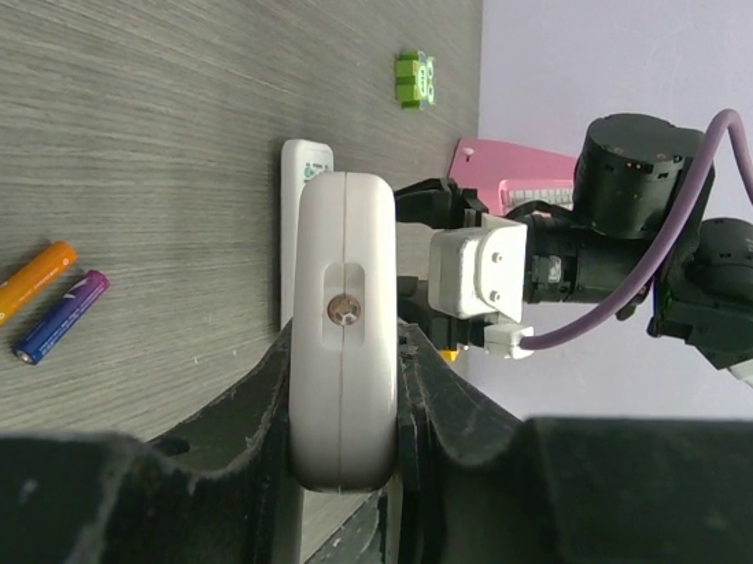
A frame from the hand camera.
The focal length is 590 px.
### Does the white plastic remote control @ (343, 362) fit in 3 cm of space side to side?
yes

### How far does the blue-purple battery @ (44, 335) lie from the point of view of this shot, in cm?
21.7

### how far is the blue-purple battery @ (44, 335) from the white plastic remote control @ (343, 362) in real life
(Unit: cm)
16.6

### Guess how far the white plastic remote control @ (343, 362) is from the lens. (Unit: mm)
97

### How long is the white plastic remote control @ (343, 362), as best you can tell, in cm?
5.4

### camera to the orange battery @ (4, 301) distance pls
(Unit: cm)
20.2

